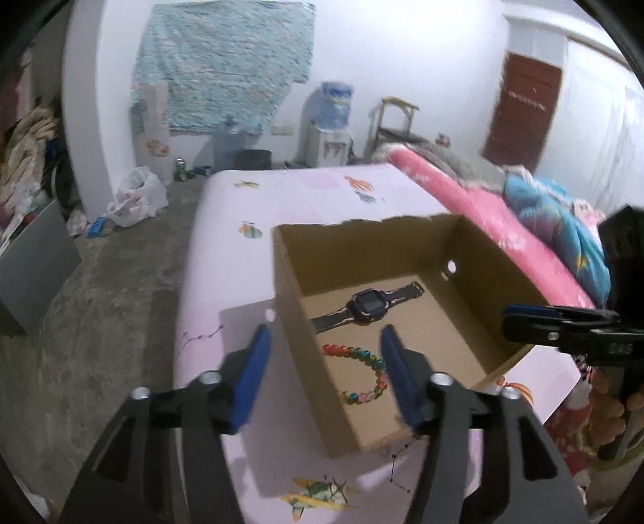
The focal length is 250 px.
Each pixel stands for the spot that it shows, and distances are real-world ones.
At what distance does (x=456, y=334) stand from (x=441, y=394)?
0.905 feet

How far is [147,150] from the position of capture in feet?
4.009

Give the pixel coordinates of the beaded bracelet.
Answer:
(365, 373)

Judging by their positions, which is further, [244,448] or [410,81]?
[410,81]

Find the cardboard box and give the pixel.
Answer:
(298, 322)

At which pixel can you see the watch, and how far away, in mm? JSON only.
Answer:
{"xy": [365, 304], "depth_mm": 303}

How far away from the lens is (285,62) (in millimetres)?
1261

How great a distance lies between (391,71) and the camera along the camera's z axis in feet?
4.834

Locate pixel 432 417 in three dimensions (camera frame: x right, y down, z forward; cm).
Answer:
(3.4, 4.4, 6.0)

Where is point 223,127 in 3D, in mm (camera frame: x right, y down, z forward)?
(-678, -999, 1405)

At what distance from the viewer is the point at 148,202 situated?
1115mm

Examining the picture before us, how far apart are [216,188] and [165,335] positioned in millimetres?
534

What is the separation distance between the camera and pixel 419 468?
0.174m

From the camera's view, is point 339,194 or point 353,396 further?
point 339,194

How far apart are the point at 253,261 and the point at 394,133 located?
1899 mm

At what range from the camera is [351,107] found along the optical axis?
5.419ft

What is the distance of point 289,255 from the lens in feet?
0.877

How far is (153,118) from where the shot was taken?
108.5 centimetres

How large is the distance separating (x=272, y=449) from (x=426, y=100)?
2.535m

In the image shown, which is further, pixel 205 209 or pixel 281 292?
pixel 205 209
